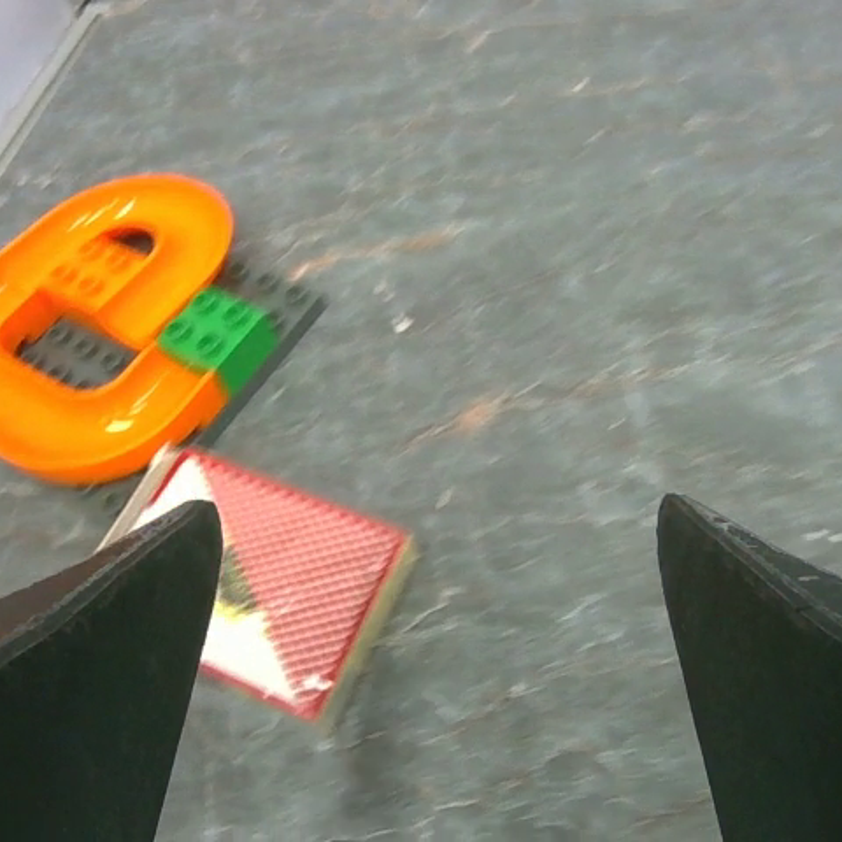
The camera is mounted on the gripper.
In the real world, how wide is the green brick? Use a full sentence. -> The span of the green brick from edge to edge is 3.6 cm.
Which one's further back, the green brick or the pinkish-red credit card? Use a full sentence. -> Of the green brick and the pinkish-red credit card, the more remote from the camera is the green brick.
